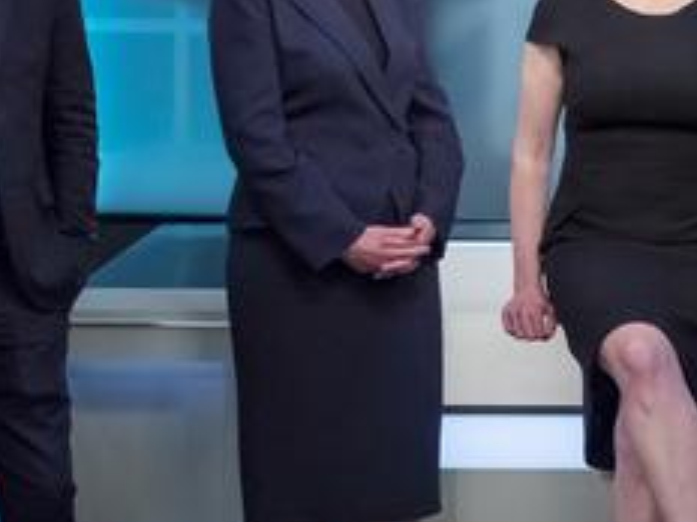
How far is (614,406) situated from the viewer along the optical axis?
4.26 meters

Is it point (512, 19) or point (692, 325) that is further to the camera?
point (512, 19)

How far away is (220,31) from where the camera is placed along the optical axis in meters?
4.35

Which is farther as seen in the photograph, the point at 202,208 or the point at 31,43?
the point at 202,208

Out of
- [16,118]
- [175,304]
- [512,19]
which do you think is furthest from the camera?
[512,19]

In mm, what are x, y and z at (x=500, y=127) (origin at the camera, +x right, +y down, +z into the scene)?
(582, -513, 10525)

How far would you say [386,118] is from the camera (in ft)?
14.4

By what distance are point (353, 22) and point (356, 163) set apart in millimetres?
227

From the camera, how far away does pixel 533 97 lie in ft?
14.3

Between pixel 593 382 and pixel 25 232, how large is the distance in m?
0.92

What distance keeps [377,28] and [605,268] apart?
54 centimetres

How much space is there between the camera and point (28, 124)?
157 inches

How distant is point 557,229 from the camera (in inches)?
171

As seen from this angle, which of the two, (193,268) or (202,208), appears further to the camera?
(202,208)

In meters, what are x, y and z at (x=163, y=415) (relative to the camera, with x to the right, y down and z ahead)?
(-0.32, 0.27, 4.84)

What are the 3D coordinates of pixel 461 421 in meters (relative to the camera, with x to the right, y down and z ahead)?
(0.21, 0.29, 5.02)

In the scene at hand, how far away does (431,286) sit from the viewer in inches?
176

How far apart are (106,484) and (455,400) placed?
64cm

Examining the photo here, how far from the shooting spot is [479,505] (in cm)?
481

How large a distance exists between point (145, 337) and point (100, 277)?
11.8 inches

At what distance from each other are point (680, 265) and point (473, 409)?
2.81ft

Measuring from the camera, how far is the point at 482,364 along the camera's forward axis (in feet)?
16.2

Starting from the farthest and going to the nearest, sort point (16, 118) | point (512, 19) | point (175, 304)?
point (512, 19)
point (175, 304)
point (16, 118)
